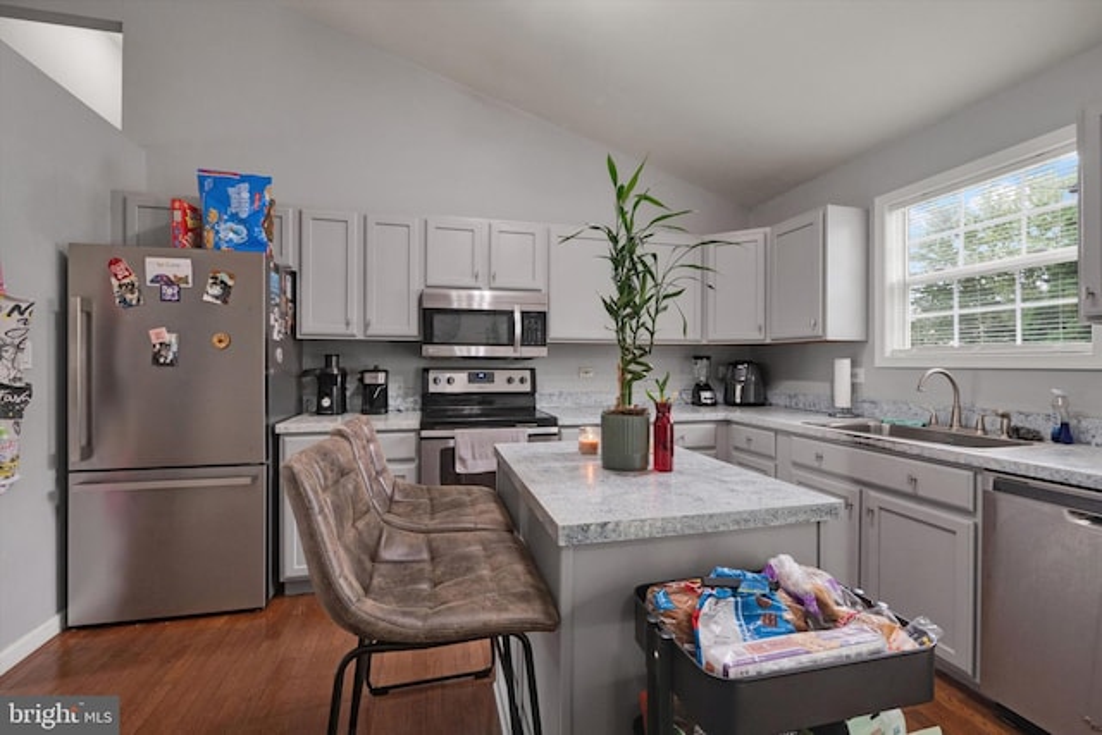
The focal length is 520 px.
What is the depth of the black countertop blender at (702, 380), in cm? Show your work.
Opposite edges: (704, 355), (704, 406)
Real span ≈ 39.4 cm
Apparent span = 406 - 355 = 51 px
Distance from the camera = focal length × real span / apparent span = 520 × 39.4 / 51 = 401.7 cm
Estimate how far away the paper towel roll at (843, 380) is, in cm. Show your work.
Opposite edges: (842, 357), (842, 410)
Real span ≈ 31.5 cm
Apparent span = 410 - 357 = 53 px
Distance from the camera = focal length × real span / apparent span = 520 × 31.5 / 53 = 309.1 cm
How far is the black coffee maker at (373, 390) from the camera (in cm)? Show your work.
Opposite edges: (373, 365), (373, 415)
Real span ≈ 31.3 cm
Apparent span = 415 - 365 = 50 px
Distance from the camera = focal length × real span / apparent span = 520 × 31.3 / 50 = 325.5 cm
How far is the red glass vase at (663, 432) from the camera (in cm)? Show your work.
Opposite edges: (663, 400), (663, 472)
Real span ≈ 20.9 cm
Apparent span = 472 - 400 = 72 px
Distance from the camera = focal length × real span / apparent span = 520 × 20.9 / 72 = 150.9 cm
